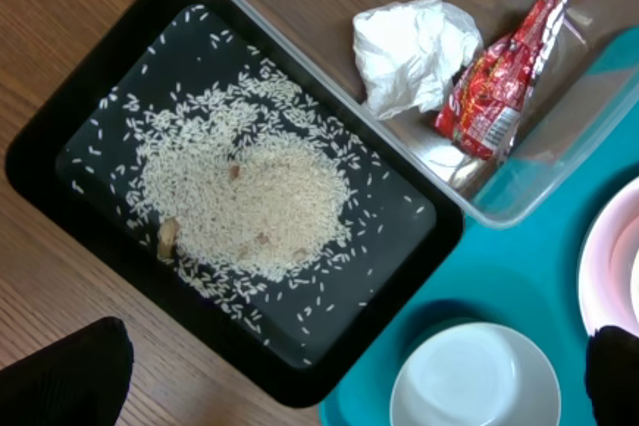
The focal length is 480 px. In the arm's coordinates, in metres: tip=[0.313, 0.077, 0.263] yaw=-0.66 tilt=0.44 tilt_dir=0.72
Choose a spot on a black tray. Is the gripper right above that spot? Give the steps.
Black tray: at (66, 152)
Where the gripper would land: (329, 212)
Gap right in the image ≈ -0.193 m
Gap up in the image ≈ 0.043 m
Image right, in the arm's axes = (cos(yaw), sin(yaw)) = (cos(-0.66), sin(-0.66)) = (0.790, -0.613)
Image up, in the arm's axes = (-sin(yaw), cos(yaw)) = (0.613, 0.790)
Move = gap right · image right + gap up · image up = -0.193 · (0.790, -0.613) + 0.043 · (0.613, 0.790) = (-0.126, 0.152) m
New position = tip + move = (0.313, 0.077) + (-0.126, 0.152) = (0.187, 0.229) m
Distance to move = √((-0.126)² + 0.152²) = 0.197 m
Lined up (within 0.02 m)? 0.197 ≥ 0.02, so no
